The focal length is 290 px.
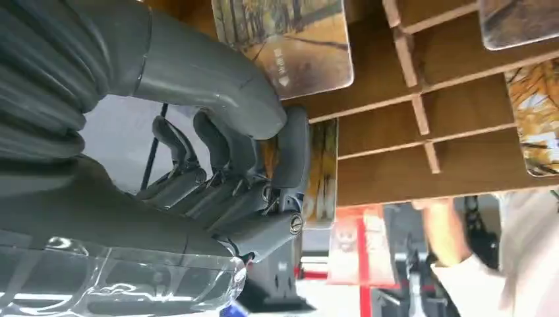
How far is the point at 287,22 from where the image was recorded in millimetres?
106

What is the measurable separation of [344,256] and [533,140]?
278mm

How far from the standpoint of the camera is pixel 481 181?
0.137 m

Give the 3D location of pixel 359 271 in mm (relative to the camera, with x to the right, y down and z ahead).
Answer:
(95, 133, 341)

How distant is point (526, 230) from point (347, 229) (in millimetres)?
599

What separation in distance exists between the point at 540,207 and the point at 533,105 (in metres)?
0.762

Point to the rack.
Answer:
[422,158]

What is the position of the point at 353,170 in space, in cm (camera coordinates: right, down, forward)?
(4.4, 0.6, 17.4)

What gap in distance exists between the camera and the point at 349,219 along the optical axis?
37.6cm

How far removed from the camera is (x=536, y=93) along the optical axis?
0.112m

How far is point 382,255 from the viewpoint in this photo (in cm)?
35.3

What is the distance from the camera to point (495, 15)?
0.086 m

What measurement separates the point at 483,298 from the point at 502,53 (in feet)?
2.396

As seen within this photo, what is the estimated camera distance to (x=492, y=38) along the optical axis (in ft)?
0.282

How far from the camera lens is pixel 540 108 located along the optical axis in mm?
111
